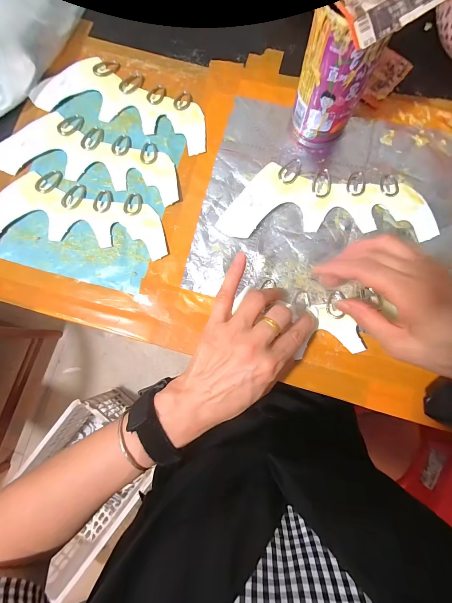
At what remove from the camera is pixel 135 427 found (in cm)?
22.6

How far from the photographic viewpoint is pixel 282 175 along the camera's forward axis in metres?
0.30

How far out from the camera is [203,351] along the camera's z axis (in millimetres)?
237

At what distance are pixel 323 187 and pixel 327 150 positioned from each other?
0.05 metres

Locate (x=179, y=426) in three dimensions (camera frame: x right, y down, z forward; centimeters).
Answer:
(-4.0, 10.8, 23.3)

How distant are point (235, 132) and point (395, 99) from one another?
18.9cm

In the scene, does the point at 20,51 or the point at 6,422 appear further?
the point at 6,422

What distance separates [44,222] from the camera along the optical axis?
0.31m

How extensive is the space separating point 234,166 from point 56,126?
0.722 feet

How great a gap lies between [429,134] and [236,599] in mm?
450

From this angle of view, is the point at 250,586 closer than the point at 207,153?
Yes

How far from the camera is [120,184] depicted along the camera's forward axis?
31.3cm

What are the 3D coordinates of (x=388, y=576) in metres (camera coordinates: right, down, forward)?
(0.102, 0.172, 0.169)

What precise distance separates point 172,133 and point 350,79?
0.628ft

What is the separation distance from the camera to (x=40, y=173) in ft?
1.04

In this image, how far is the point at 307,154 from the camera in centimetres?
31.0

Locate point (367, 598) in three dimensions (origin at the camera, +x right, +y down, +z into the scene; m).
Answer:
(0.084, 0.176, 0.160)

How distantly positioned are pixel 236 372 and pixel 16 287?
0.875 feet

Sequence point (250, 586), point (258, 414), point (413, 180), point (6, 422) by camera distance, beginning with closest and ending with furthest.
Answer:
point (250, 586) < point (413, 180) < point (258, 414) < point (6, 422)

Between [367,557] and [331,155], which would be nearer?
[367,557]

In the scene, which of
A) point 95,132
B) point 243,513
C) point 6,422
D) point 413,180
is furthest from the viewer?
point 6,422

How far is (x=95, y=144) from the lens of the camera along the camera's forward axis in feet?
1.05

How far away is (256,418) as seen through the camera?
1.316ft
